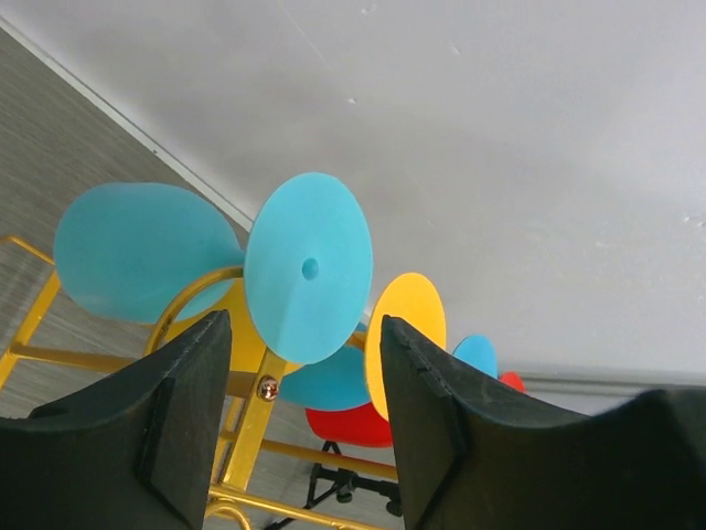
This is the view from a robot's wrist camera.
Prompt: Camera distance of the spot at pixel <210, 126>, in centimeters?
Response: 50.0

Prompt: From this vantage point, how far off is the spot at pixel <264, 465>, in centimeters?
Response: 60.4

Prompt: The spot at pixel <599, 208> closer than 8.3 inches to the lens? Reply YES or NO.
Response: NO.

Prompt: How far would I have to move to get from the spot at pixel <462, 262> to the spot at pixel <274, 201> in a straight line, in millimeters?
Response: 499

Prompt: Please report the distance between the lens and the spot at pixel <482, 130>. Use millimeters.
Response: 439

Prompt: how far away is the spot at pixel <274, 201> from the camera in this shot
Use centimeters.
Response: 16.9

